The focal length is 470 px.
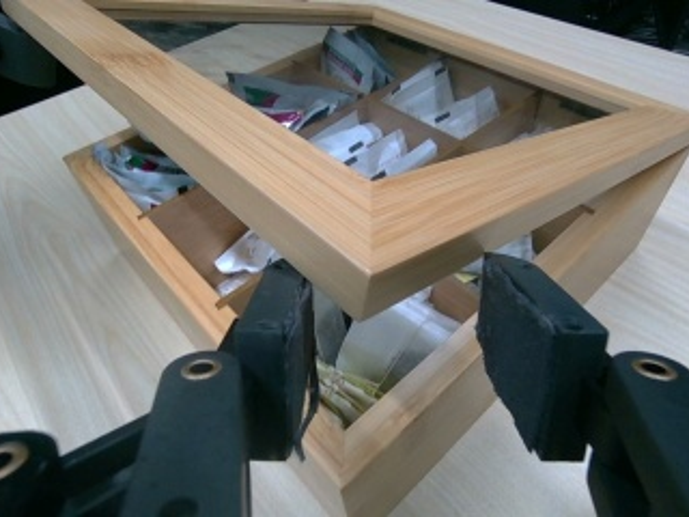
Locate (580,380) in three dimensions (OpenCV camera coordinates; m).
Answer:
(0.035, 0.018, 0.068)

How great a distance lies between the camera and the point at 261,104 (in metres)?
0.284

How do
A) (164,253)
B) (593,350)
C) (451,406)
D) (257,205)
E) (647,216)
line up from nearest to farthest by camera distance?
(593,350) < (257,205) < (451,406) < (164,253) < (647,216)

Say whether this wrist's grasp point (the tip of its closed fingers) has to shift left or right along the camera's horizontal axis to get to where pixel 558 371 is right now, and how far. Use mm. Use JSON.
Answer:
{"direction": "right", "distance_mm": 20}

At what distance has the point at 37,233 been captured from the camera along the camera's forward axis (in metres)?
0.327

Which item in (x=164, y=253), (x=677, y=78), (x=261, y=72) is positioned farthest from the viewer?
(x=677, y=78)

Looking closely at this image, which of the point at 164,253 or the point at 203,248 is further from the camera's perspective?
the point at 203,248

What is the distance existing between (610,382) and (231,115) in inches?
3.95

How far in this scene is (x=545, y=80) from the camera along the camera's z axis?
0.859ft

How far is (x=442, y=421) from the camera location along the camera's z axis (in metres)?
0.166

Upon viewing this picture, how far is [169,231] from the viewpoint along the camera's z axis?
0.226 metres

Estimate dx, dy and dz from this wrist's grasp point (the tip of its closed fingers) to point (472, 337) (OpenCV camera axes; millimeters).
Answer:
(32, 20, 45)

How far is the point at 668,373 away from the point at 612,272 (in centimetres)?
22.6

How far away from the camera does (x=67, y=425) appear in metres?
0.229

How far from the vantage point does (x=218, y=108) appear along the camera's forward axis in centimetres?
12.1

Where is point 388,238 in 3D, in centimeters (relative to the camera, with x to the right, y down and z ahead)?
(0.8, -0.4, 8.1)

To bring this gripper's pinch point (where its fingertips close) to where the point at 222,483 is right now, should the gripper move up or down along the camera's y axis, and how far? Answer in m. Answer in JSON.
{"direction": "down", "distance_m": 0.017}

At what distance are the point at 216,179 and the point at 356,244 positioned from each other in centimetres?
3.7

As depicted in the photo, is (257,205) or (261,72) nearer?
(257,205)

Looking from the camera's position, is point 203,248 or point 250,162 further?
point 203,248

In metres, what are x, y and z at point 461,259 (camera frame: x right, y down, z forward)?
(0.023, 0.000, 0.092)

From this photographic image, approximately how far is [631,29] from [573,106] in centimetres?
202.2

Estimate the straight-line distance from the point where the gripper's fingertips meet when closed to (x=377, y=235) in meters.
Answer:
0.034

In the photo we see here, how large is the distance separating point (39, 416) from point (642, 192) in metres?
0.305

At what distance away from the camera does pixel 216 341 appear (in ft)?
0.544

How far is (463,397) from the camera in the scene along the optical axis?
0.169 meters

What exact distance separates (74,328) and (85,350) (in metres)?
0.019
